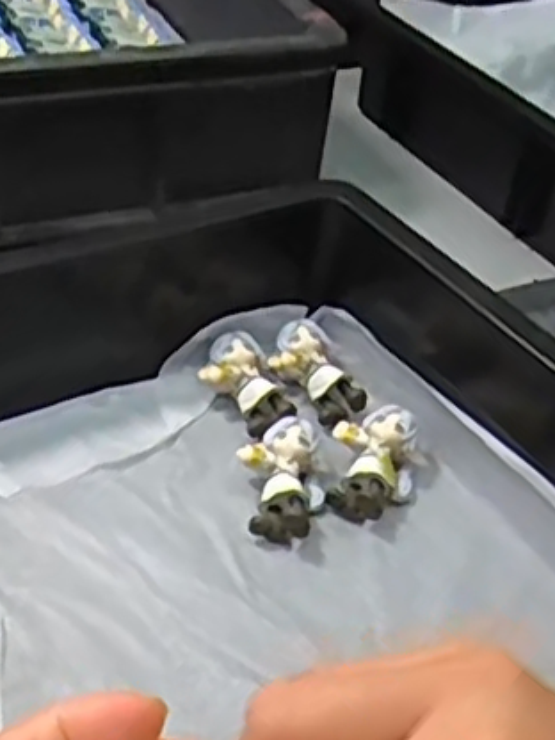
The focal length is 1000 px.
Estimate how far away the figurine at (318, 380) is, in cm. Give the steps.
Edge pixels: (282, 327), (352, 419)
True size ≈ 5.9 cm
Size in the image = √((352 − 282)² + (419 − 327)²) = 116 px
Distance from the camera = focal length × true size / size in the image = 1000 × 5.9 / 116 = 50.9 cm
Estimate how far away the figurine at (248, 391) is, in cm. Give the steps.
Edge pixels: (214, 341), (271, 426)
True size ≈ 5.1 cm
Size in the image = √((271 − 214)² + (426 − 341)²) = 102 px
Distance from the camera = focal length × true size / size in the image = 1000 × 5.1 / 102 = 50.0 cm
